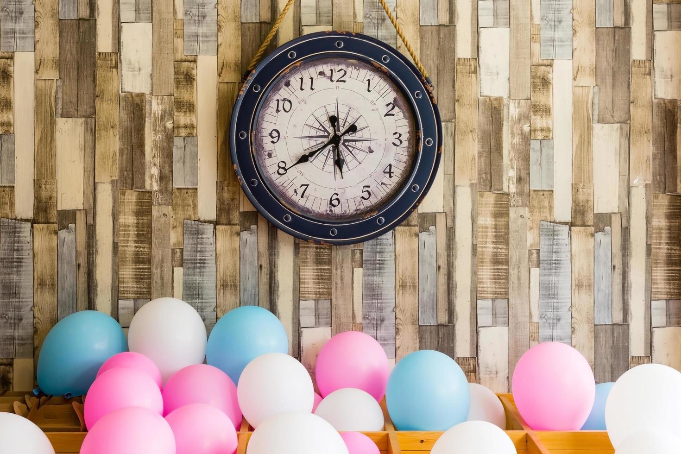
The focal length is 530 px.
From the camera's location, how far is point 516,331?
82.4 inches

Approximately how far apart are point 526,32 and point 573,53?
203 mm

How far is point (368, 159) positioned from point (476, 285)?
658 millimetres

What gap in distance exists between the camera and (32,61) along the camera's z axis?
1979 mm

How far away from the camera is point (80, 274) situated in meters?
2.02

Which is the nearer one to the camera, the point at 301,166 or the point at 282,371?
the point at 282,371

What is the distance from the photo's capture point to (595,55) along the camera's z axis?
205 cm

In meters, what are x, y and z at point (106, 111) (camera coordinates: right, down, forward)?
(-0.88, -0.44, 1.99)

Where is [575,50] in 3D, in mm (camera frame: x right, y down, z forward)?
(910, -686, 2047)

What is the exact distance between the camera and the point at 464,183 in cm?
206

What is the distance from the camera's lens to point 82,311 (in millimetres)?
1943

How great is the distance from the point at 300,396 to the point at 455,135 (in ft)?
3.71

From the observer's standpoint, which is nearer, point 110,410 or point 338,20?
point 110,410

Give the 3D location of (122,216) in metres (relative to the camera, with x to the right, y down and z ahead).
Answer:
(-0.83, -0.04, 2.01)

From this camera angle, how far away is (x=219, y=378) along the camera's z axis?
1.66 metres

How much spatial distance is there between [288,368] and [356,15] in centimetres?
131

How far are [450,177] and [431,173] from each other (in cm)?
12

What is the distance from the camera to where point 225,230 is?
203cm

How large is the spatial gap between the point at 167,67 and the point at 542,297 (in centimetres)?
170

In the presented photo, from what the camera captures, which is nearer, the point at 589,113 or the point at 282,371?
the point at 282,371

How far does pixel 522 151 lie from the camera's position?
81.1 inches
